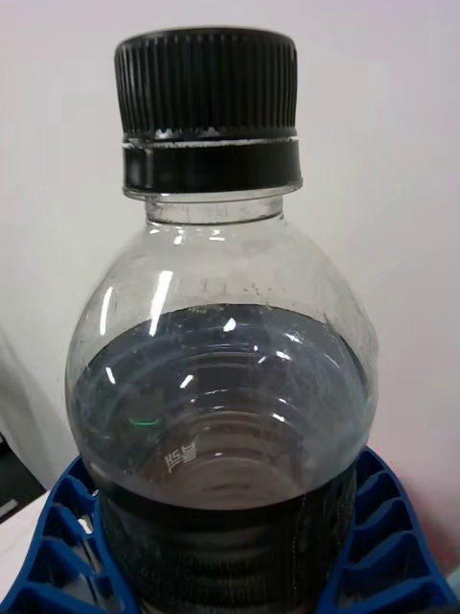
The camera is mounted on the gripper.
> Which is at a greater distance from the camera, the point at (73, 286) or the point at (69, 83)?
point at (73, 286)
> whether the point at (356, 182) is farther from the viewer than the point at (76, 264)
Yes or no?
No
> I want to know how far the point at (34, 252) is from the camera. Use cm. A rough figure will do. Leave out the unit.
64
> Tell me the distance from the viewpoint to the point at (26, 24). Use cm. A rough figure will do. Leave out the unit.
41
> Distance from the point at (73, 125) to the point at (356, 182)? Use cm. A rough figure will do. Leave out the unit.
34
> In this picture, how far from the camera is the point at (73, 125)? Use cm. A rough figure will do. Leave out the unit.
41
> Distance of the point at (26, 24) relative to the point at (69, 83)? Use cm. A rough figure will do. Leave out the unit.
9
